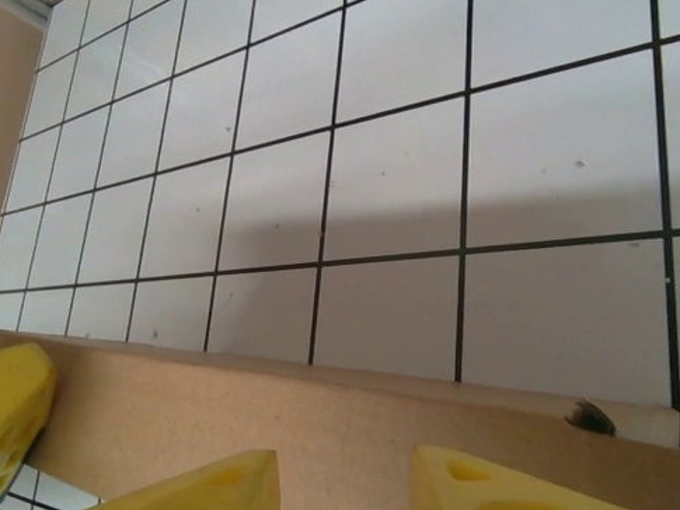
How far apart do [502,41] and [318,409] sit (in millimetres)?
270

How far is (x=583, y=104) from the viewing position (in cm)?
29.4

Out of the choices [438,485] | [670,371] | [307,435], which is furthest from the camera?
[670,371]

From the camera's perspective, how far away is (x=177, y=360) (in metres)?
0.18

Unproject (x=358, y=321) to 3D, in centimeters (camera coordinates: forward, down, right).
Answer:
(33.8, 4.1, 1.1)

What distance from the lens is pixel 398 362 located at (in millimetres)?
315

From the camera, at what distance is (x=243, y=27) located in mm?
487

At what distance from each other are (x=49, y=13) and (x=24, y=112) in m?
0.18

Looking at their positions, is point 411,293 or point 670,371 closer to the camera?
point 670,371

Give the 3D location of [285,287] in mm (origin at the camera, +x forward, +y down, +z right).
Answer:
(379, 23, -37)

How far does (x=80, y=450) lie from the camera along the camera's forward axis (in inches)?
7.72

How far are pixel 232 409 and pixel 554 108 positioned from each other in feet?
0.78

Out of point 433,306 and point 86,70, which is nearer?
point 433,306

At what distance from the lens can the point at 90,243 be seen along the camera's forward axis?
1.769ft

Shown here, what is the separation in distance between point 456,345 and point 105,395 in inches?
7.07

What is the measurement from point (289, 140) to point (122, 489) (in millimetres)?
289

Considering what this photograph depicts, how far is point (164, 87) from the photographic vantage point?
0.53 meters

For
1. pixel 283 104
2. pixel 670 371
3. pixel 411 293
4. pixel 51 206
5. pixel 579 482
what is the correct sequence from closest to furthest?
pixel 579 482 → pixel 670 371 → pixel 411 293 → pixel 283 104 → pixel 51 206

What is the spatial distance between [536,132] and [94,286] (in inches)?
16.14

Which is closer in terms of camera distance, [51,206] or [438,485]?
[438,485]

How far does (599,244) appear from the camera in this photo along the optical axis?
271 mm

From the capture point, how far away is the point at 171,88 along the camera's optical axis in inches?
20.75

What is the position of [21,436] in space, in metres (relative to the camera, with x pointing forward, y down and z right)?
(0.196, 0.066, -0.116)
